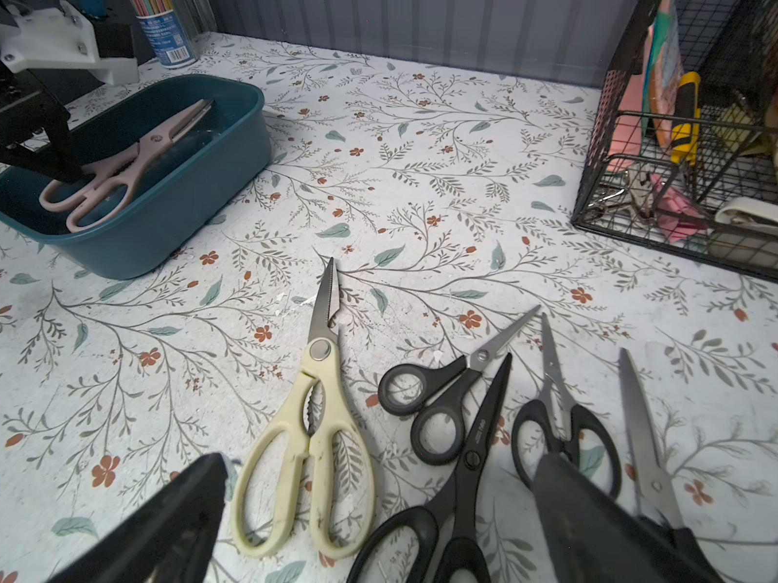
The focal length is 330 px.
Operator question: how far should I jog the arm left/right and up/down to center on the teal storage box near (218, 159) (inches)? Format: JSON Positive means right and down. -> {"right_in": -6.3, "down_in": -1.9}
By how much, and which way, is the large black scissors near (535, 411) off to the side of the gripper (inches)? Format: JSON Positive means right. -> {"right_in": 3.7}
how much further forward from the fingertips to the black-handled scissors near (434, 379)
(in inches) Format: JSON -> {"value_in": 4.3}
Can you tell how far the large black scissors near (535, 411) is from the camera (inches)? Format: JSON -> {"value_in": 8.1}
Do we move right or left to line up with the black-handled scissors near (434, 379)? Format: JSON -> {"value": "right"}
